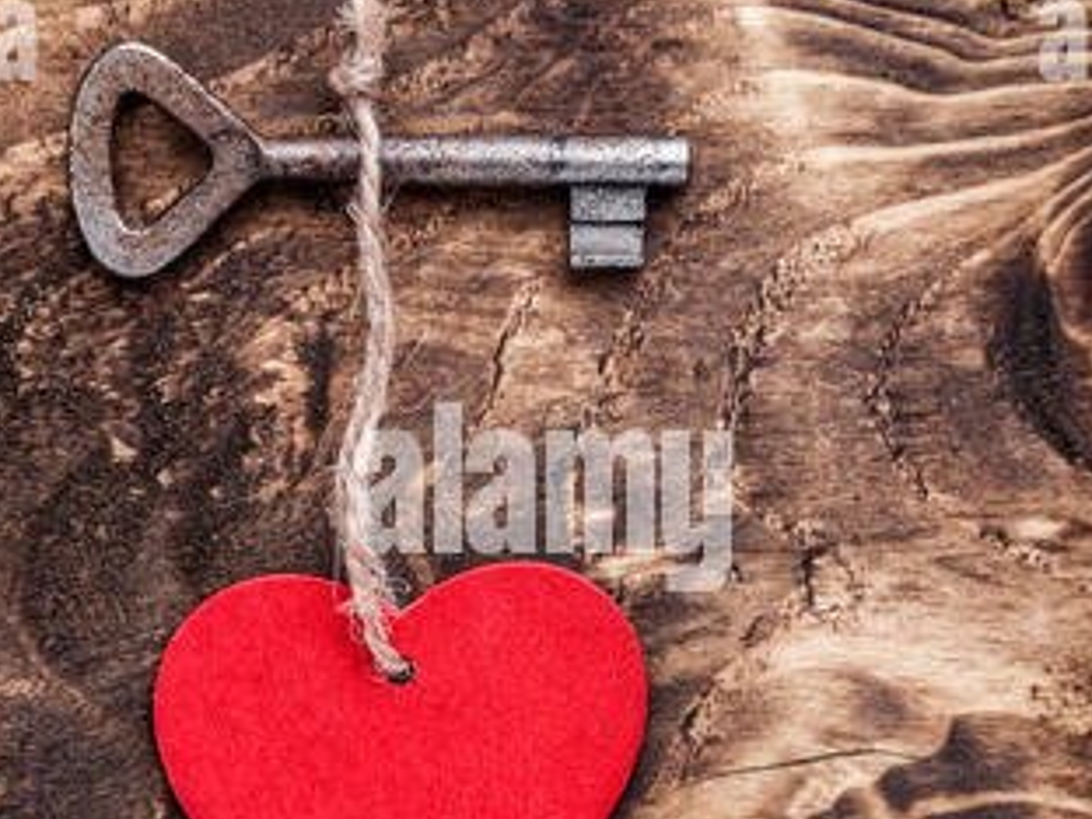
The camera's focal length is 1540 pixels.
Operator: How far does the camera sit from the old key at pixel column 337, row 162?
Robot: The distance between the camera and the old key at pixel column 337, row 162 comes out to 17.9 cm.
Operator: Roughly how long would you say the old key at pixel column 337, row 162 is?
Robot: The maximum extent of the old key at pixel column 337, row 162 is roughly 7.1 cm.
